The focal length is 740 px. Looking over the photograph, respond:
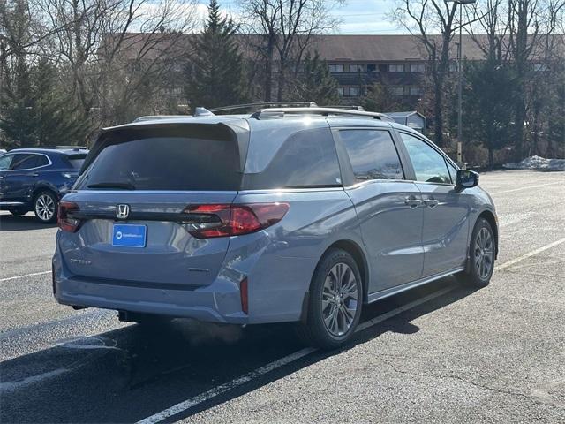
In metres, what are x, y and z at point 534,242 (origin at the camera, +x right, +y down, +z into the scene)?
(3.89, 0.47, 11.37)

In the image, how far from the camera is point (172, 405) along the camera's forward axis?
454cm

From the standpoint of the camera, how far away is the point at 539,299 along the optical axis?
7.37 meters

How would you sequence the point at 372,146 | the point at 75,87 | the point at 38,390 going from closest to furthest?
the point at 38,390 → the point at 372,146 → the point at 75,87

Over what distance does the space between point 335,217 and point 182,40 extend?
46.6 metres

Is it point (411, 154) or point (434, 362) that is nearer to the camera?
point (434, 362)

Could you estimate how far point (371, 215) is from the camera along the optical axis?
6086 mm

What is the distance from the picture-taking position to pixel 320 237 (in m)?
5.42

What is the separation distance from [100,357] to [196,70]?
1936 inches

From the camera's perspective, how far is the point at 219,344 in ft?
19.4

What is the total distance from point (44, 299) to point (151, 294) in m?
3.00

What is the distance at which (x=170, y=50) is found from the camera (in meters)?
48.7

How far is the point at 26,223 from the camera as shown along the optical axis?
16.5 meters

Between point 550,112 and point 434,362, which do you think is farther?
point 550,112

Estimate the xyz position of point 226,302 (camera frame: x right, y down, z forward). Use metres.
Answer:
(-0.37, 0.60, 4.91)

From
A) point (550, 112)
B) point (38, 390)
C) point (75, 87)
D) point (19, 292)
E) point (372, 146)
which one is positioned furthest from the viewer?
point (550, 112)

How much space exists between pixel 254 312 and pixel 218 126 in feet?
4.42

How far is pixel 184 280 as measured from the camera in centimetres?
502

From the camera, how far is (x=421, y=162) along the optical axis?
24.0 feet

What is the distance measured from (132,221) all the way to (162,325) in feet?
5.41

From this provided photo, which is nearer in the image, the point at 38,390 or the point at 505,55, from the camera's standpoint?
the point at 38,390

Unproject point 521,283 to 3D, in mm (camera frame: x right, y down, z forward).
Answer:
(2662, 802, 8203)

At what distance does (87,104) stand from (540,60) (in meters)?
40.3
